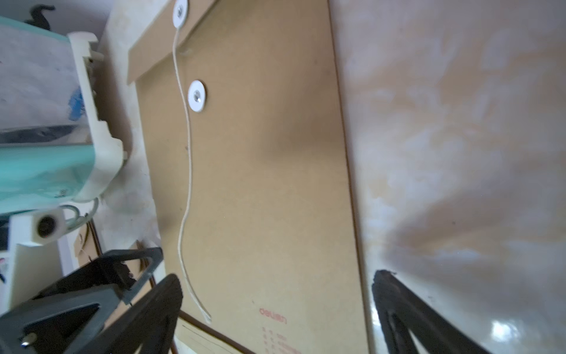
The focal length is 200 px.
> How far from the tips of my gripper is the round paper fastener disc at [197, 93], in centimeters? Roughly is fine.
15 centimeters
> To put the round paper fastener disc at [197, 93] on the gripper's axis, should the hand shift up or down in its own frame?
up
